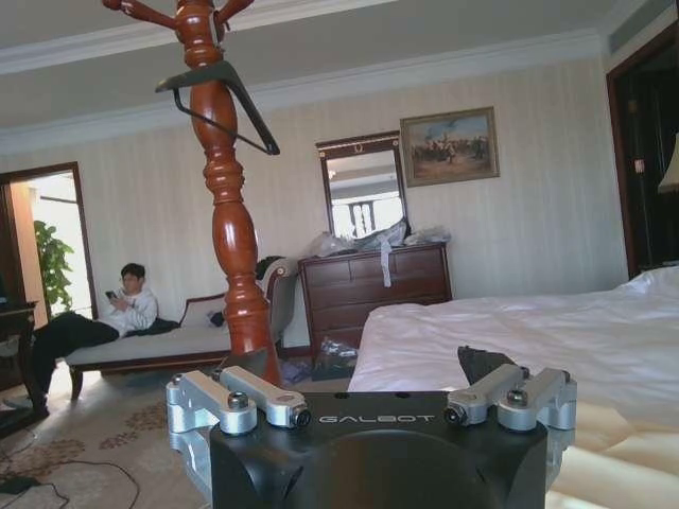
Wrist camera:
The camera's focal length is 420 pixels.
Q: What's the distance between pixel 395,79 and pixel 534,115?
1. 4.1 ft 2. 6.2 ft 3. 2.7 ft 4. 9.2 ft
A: 1.
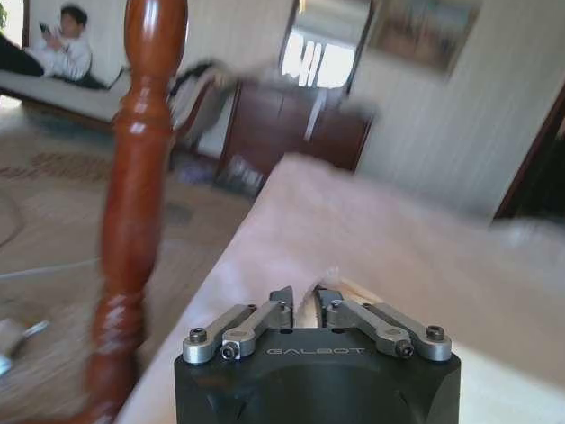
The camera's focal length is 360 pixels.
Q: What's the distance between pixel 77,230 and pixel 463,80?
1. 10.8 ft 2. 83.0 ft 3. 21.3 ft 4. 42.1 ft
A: 1.
